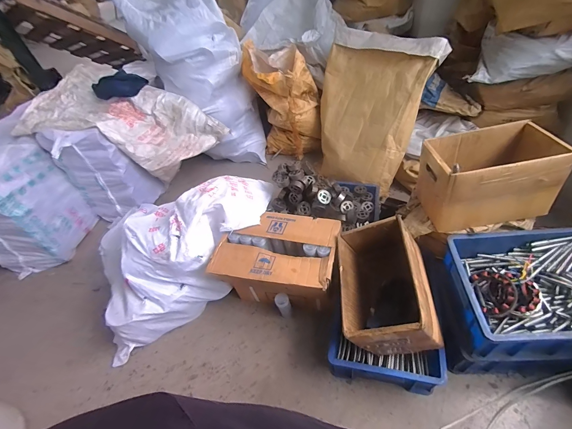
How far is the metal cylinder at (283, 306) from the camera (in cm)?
96.1
